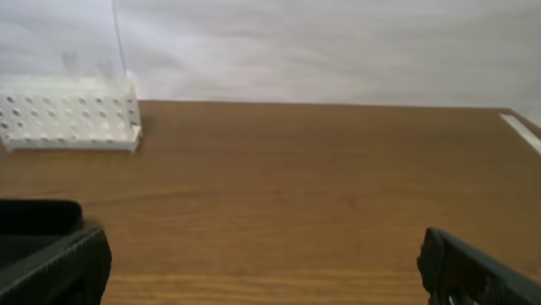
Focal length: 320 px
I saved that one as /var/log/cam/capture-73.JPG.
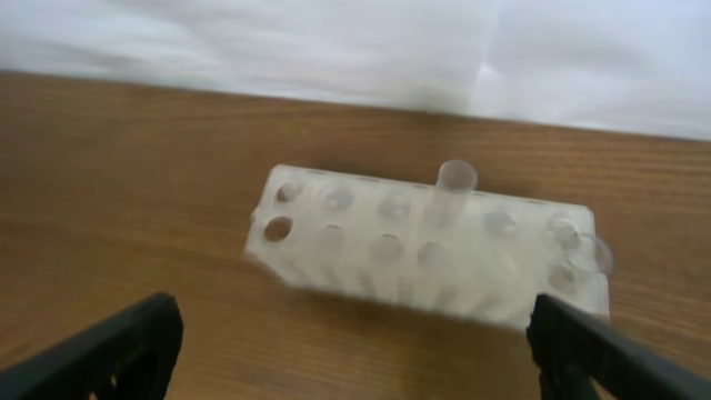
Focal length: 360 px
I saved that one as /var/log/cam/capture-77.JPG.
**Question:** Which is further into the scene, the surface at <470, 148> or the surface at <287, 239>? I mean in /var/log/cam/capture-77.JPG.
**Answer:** That would be the surface at <470, 148>.

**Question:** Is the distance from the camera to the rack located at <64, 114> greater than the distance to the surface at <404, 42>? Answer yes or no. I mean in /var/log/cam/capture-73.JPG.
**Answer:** no

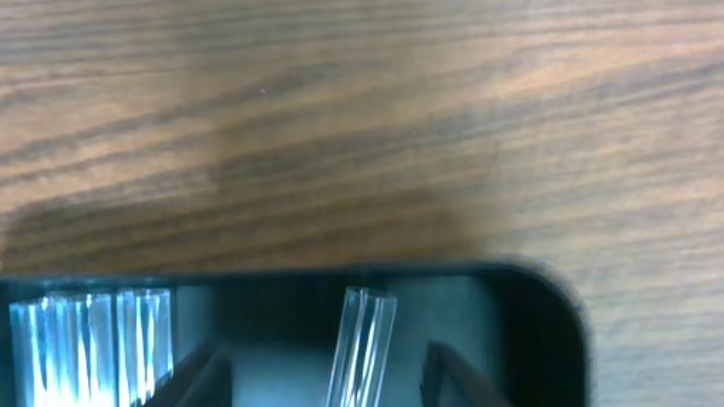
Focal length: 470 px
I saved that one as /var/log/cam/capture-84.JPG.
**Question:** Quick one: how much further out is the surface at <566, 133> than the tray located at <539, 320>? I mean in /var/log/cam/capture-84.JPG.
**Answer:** Depth difference is 2.5 cm.

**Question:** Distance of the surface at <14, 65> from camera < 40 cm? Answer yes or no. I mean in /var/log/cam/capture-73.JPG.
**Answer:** no

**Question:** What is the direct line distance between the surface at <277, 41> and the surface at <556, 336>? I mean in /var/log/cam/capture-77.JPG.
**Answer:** Around 30.2 cm, point to point.

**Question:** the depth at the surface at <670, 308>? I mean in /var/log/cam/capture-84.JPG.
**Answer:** The depth is 16.0 cm.

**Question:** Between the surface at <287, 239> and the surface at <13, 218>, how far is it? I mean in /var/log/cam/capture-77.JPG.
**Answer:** Estimated: 30.9 cm.

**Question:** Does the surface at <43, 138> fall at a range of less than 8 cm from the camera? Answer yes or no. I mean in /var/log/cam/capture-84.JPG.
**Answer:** no

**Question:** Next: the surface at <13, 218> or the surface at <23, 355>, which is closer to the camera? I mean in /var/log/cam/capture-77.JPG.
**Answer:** It looks like the surface at <23, 355> is nearer.

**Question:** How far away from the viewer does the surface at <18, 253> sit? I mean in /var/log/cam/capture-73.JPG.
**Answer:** Maybe 30.5 cm.

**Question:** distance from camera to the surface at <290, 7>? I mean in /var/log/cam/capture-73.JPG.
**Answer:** Close to 53.8 cm.

